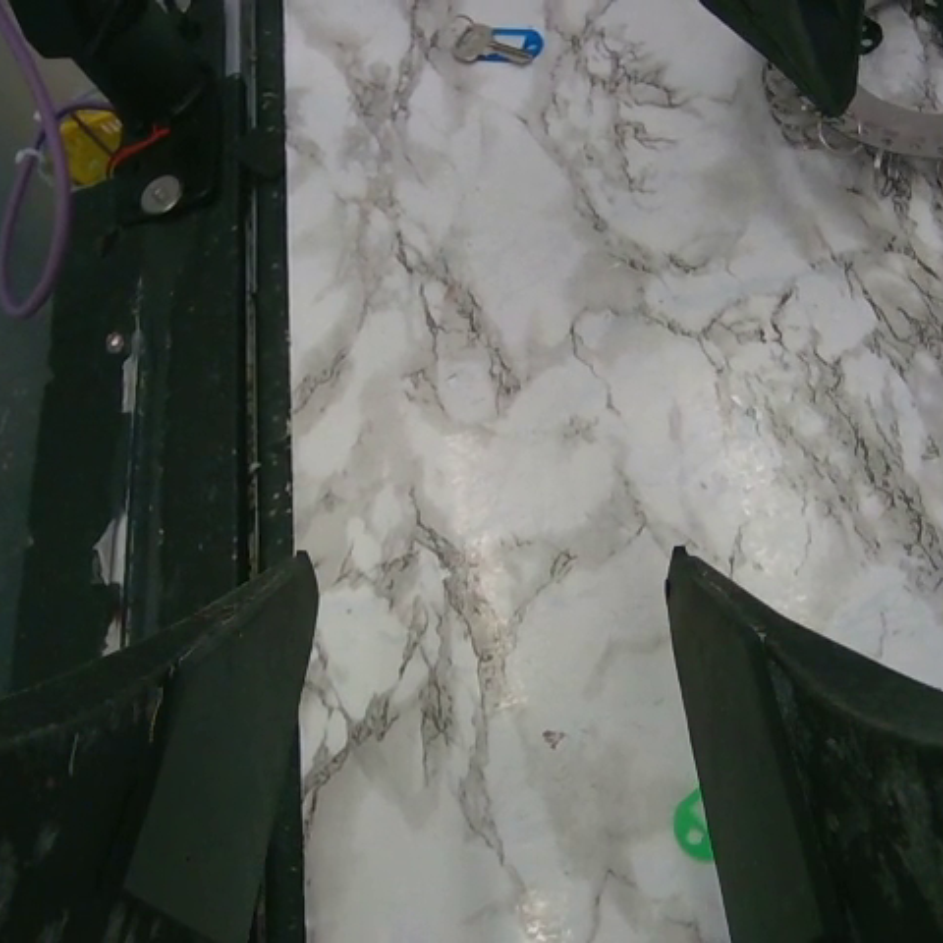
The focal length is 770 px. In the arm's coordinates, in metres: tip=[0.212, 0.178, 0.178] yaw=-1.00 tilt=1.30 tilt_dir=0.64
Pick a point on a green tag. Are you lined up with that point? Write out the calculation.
Green tag: at (684, 833)
Where the gripper would land if lowered straight down: (611, 696)
Offset right in the image ~ 0.024 m
Offset up in the image ~ -0.048 m
Image right, in the arm's axes = (cos(yaw), sin(yaw)) = (cos(-1.00), sin(-1.00)) = (0.540, -0.841)
Image up, in the arm's axes = (-sin(yaw), cos(yaw)) = (0.841, 0.540)
Move = offset right * image right + offset up * image up = 0.024 * (0.540, -0.841) + (-0.048) * (0.841, 0.540) = (-0.027, -0.046) m
New position = tip + move = (0.212, 0.178) + (-0.027, -0.046) = (0.185, 0.132) m
Length of the move = sqrt((-0.027)**2 + (-0.046)**2) = 0.053 m
Lined up (within 0.02 m)? 0.053 >= 0.02, so no
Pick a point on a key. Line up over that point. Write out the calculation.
Key: at (474, 44)
Where the gripper would land if lowered straight down: (611, 696)
Offset right in the image ~ -0.058 m
Offset up in the image ~ 0.375 m
Image right, in the arm's axes = (cos(yaw), sin(yaw)) = (cos(-1.00), sin(-1.00)) = (0.540, -0.841)
Image up, in the arm's axes = (-sin(yaw), cos(yaw)) = (0.841, 0.540)
Move = offset right * image right + offset up * image up = -0.058 * (0.540, -0.841) + 0.375 * (0.841, 0.540) = (0.284, 0.251) m
New position = tip + move = (0.212, 0.178) + (0.284, 0.251) = (0.496, 0.429) m
Length of the move = sqrt(0.284**2 + 0.251**2) = 0.379 m
Lined up before the move (within 0.02 m)? 0.379 >= 0.02, so no
